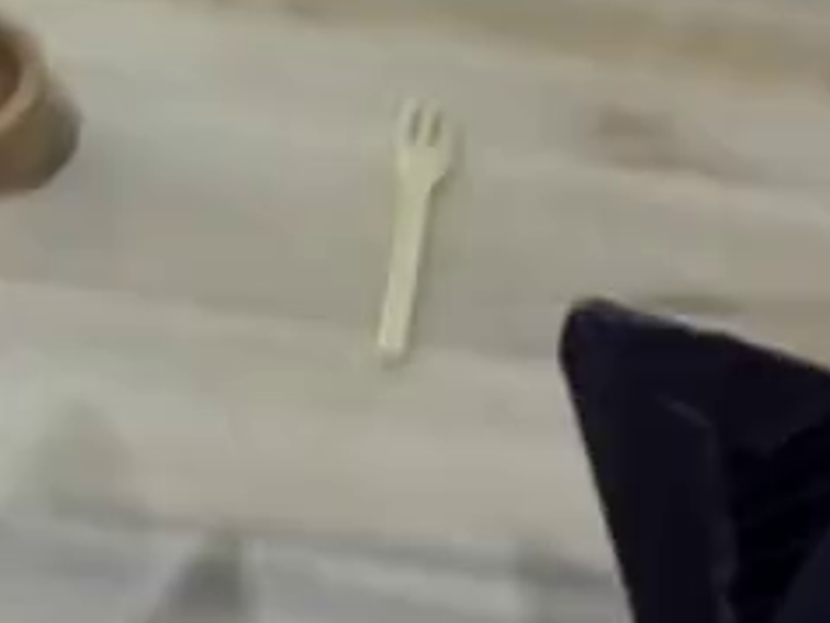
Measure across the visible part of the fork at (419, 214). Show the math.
Physical size ≈ 10.7 cm
Opposite edges: (407, 350), (430, 102)
Size in pixels = √((430 - 407)² + (350 - 102)²) = 249 px
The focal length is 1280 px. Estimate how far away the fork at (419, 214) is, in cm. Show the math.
Depth = focal length × physical size / size in pixels = 1280 × 10.7 / 249 = 55.0 cm
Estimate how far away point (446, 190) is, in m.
0.53
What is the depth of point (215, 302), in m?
0.51
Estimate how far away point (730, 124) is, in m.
0.55
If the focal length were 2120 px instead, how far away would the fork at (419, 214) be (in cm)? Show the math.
Depth = focal length × physical size / size in pixels = 2120 × 10.7 / 249 = 91.1 cm
